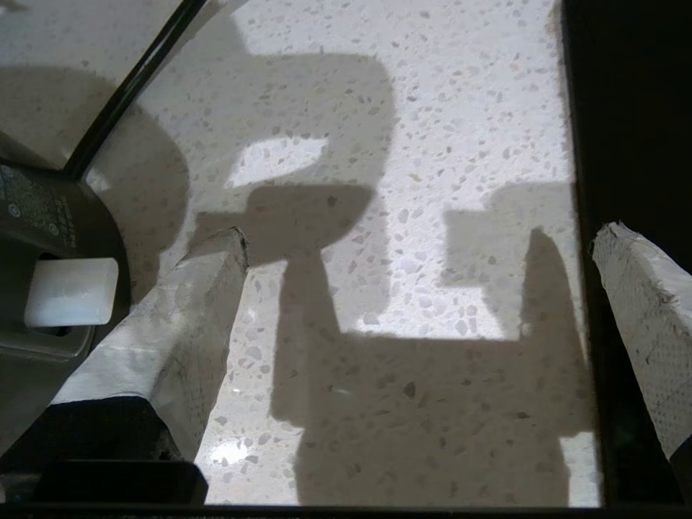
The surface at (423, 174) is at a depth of 167 millimetres.
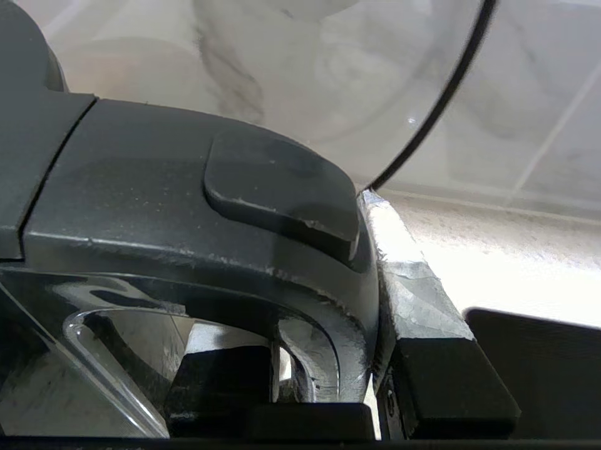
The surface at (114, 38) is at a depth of 260 millimetres.
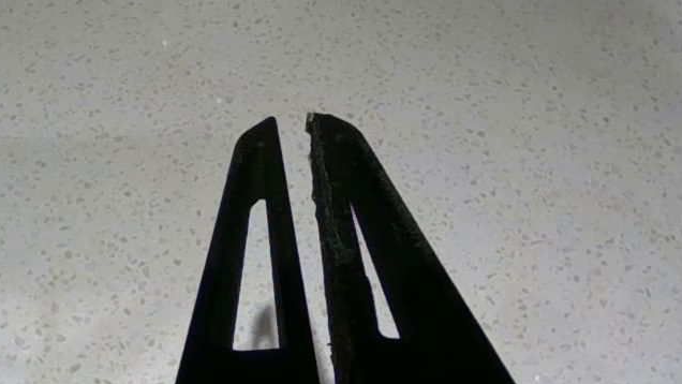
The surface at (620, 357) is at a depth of 311 millimetres.
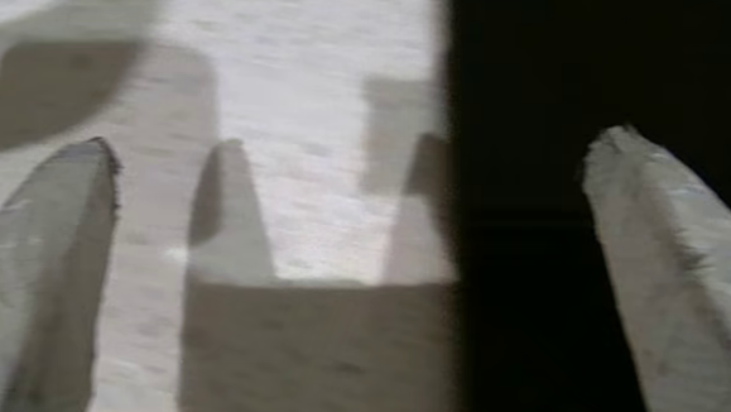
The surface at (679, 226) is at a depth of 85 millimetres.
